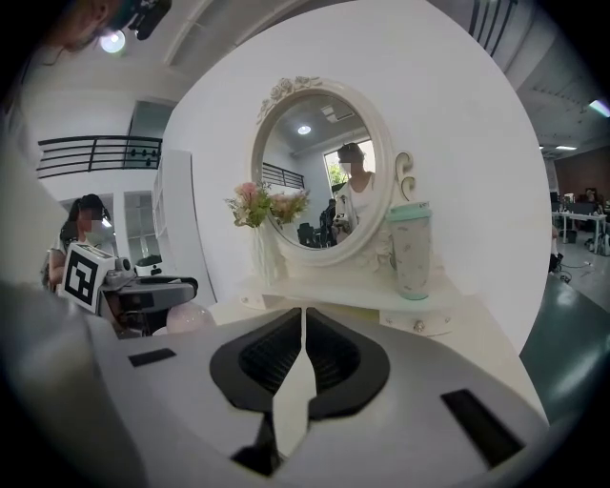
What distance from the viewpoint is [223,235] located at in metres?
0.800

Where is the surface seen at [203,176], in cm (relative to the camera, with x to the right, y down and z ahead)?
(-73.9, -46.1, 86.0)

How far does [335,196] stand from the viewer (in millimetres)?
438

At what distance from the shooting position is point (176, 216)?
2.938 feet

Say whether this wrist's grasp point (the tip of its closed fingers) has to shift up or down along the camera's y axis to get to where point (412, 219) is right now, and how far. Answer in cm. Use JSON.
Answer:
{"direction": "up", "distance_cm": 9.0}

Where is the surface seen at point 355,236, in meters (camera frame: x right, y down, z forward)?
(0.135, -0.011, 0.379)

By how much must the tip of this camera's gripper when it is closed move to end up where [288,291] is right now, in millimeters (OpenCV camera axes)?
(-50, 107, 336)

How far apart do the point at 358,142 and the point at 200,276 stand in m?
1.344

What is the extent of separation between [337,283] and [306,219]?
241 millimetres

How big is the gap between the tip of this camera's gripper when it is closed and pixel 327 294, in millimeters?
288

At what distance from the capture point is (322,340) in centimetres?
8.3

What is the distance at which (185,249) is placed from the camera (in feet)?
3.073

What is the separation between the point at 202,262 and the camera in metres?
1.044

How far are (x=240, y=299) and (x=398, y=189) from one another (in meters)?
0.651

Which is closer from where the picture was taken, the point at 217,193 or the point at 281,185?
the point at 281,185

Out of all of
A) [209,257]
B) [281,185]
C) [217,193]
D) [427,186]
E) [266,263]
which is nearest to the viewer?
[427,186]

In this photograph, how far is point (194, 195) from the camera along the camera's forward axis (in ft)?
3.249

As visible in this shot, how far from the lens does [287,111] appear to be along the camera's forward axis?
17.62 inches

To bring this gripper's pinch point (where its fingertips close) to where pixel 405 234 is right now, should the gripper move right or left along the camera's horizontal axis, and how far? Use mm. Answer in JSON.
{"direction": "right", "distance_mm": 187}

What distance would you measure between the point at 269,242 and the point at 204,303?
39.80 inches

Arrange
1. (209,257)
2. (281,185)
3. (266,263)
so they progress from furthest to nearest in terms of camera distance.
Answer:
(209,257)
(281,185)
(266,263)

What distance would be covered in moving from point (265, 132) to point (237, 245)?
55.9 centimetres

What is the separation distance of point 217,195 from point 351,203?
30.51 inches

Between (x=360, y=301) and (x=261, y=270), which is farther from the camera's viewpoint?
(x=261, y=270)

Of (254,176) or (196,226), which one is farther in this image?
(196,226)

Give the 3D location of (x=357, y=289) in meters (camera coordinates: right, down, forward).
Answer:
(0.135, 0.127, 0.354)

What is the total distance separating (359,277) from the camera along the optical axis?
0.396 metres
